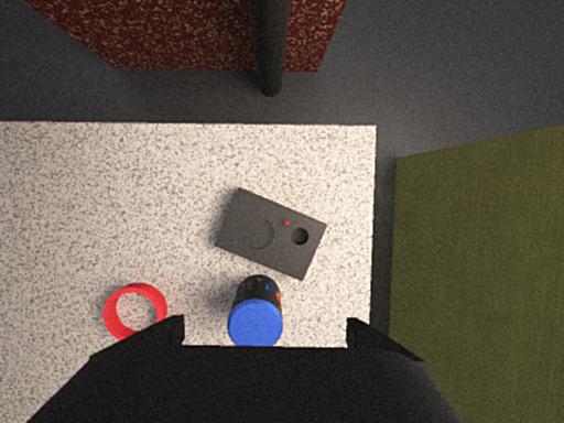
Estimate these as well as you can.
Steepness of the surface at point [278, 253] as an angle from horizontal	0 degrees
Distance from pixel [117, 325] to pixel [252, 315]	0.25 m
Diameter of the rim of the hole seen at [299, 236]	0.03 m
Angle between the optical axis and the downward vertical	6 degrees
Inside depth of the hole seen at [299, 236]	0.02 m
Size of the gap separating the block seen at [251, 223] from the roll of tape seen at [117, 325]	0.13 m
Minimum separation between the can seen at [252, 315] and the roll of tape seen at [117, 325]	0.12 m
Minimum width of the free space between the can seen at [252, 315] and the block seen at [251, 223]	0.02 m
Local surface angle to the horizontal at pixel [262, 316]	0 degrees
